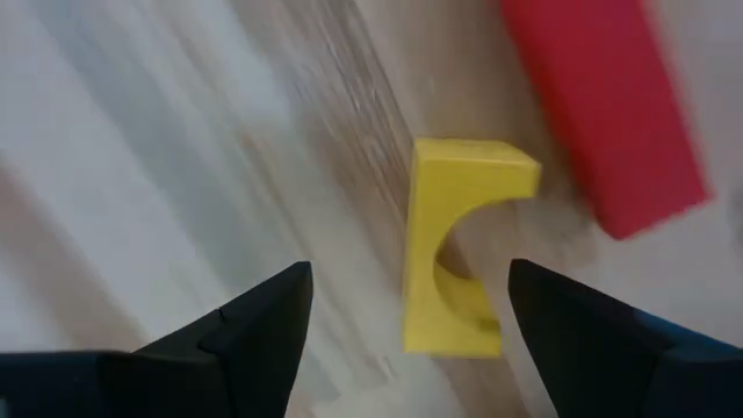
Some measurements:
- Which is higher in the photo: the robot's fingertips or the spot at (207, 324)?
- The robot's fingertips.
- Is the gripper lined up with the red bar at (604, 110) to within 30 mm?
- No.
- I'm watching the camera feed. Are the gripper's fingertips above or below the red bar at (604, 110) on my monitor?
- Below.
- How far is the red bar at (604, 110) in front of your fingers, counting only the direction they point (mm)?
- Roughly 7 mm.
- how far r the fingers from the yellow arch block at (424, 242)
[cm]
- Roughly 1.7 cm.
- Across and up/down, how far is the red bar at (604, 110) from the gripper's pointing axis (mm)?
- Right by 52 mm and up by 47 mm.
